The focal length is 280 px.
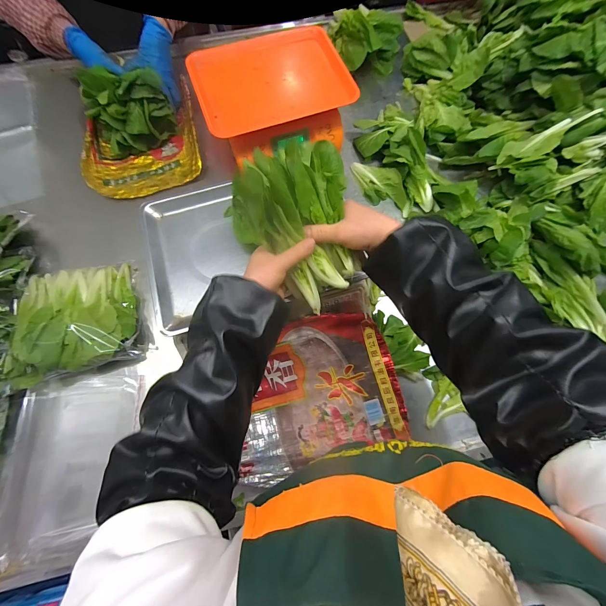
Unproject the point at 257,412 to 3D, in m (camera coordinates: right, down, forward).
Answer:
(-0.077, 0.186, 0.486)

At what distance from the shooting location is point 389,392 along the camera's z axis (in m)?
0.481

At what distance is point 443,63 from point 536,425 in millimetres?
788

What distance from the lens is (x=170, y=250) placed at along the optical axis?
0.469 m

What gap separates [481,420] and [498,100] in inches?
26.54

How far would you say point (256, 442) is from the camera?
1.528 feet

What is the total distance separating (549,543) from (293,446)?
1.172ft

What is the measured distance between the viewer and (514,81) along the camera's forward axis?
56.8 cm

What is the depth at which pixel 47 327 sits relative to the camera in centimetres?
47.4

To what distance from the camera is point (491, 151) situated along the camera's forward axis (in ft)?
1.830

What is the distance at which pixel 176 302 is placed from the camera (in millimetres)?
442

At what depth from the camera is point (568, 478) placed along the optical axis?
7.68 inches

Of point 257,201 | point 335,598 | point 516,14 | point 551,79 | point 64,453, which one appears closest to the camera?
point 335,598

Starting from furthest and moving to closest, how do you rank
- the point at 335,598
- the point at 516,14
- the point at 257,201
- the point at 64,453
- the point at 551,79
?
the point at 516,14
the point at 551,79
the point at 64,453
the point at 257,201
the point at 335,598

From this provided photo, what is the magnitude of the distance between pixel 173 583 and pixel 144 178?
2.267 feet

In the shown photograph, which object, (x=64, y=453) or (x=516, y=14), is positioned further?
(x=516, y=14)

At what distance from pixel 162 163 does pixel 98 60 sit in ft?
0.713

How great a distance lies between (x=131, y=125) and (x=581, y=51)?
2.706 ft

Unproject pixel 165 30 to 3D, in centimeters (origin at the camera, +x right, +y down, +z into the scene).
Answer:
(-28.1, -55.8, 58.3)

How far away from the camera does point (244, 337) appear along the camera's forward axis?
0.319 metres

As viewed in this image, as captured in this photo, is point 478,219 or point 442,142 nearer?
point 478,219

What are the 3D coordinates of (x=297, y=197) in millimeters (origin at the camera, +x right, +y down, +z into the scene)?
(-7, -128, 346)

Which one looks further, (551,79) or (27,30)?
(27,30)
